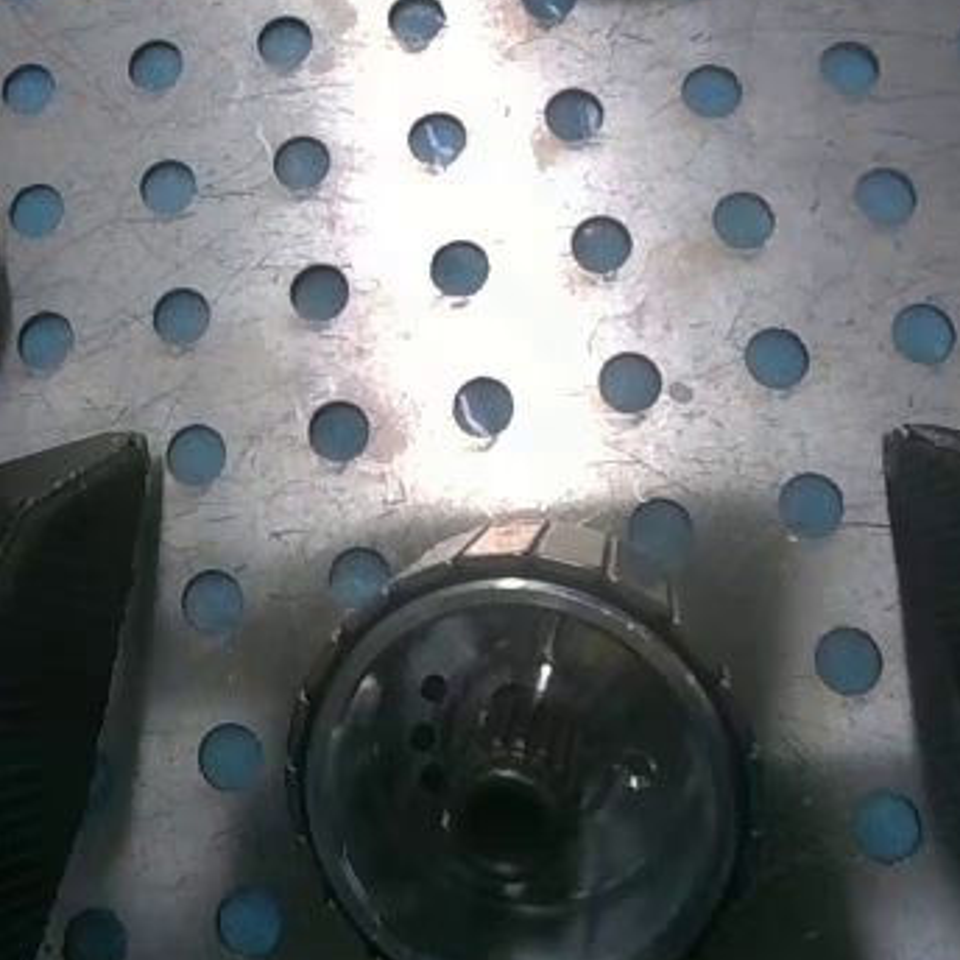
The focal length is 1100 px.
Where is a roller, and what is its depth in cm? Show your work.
Location: (517, 766)
Edge pixels: (353, 920), (688, 651)
Span in pixels = √((688 - 353)² + (920 - 651)²) = 430 px
Physical span ≈ 3.3 cm
Depth = focal length × physical span / span in pixels = 1100 × 3.3 / 430 = 8.4 cm
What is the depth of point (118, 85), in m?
0.119
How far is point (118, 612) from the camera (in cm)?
9.1
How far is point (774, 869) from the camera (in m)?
0.096
